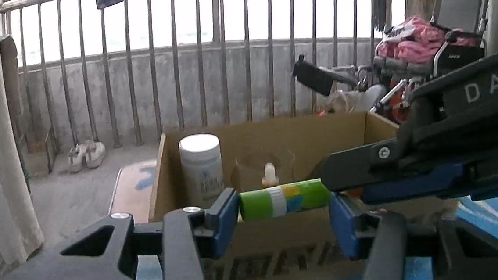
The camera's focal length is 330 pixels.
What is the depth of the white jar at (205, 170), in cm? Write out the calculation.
True span: about 5.0 cm
Opposite edges: (183, 173), (222, 168)
Span in the image = sqrt((222 - 183)^2 + (173 - 168)^2) = 39 px
Depth = focal length * true span / span in the image = 330 * 5.0 / 39 = 42.3 cm
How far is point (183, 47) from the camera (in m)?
1.964
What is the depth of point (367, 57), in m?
2.292
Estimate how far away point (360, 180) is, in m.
0.128
